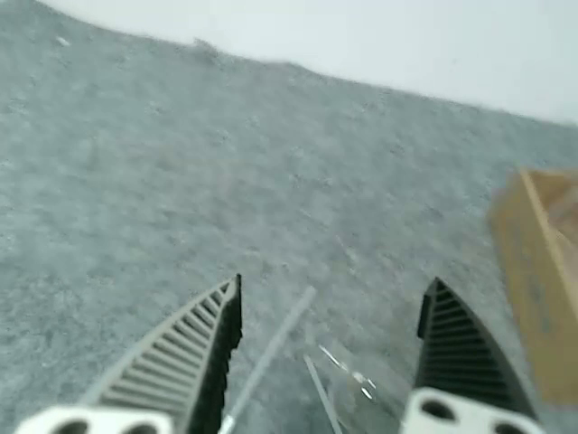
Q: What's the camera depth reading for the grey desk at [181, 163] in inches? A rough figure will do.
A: 12 inches
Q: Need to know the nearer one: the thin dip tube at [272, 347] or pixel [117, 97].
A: the thin dip tube at [272, 347]
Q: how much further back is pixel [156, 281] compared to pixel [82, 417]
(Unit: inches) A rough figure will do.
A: 7 inches
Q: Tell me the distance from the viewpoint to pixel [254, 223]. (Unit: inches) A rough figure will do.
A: 11 inches
